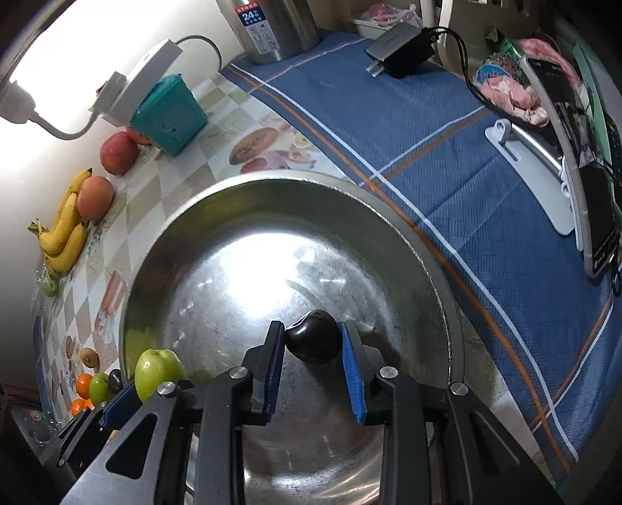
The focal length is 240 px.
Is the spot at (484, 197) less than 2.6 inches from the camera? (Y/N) N
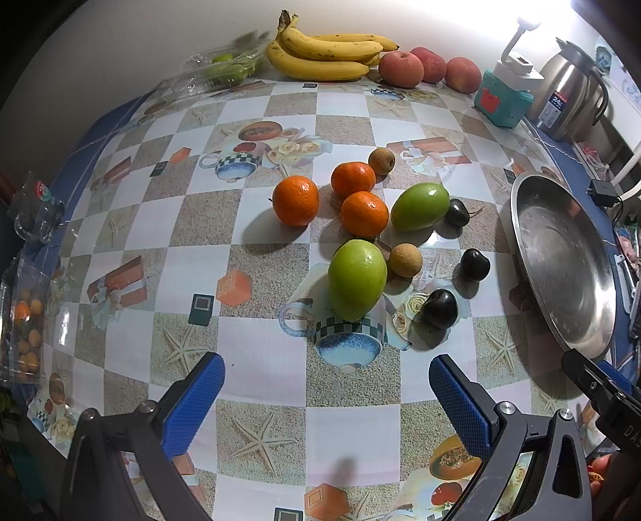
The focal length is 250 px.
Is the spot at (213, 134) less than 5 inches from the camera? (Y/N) N
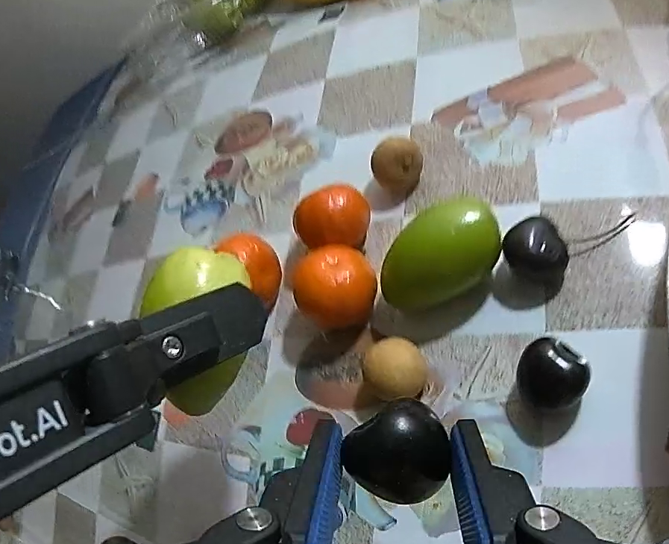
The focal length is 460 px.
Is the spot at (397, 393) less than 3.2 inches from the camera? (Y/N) N
